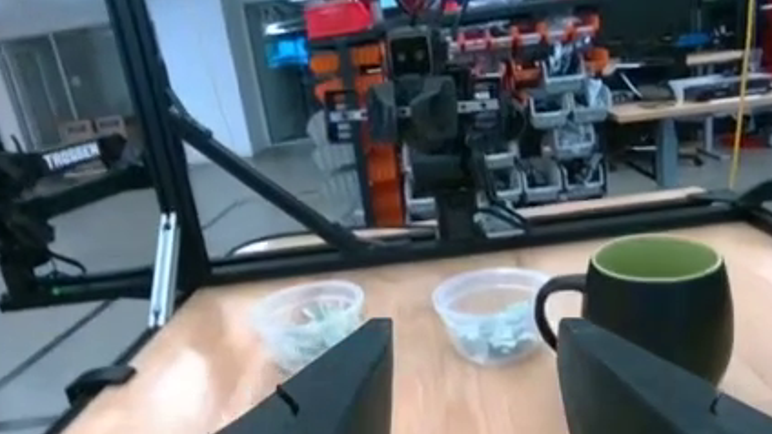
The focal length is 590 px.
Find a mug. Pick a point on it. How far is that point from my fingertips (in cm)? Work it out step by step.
Where the fingertips would meet: at (473, 341), depth ~ 10.9 cm
Mug: at (654, 283), depth ~ 37.0 cm
Ahead = object depth - fingertip depth = 37.0 - 10.9 = 26.1 cm
Right of the fingertips ~ 13.9 cm
Down from the fingertips ~ 0.9 cm
Distance = sqrt(ahead**2 + right**2 + down**2) = sqrt(26.1**2 + 13.9**2 + 0.9**2) = 29.6 cm
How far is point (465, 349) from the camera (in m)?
0.513
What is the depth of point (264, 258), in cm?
81.9
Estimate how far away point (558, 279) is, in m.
0.431
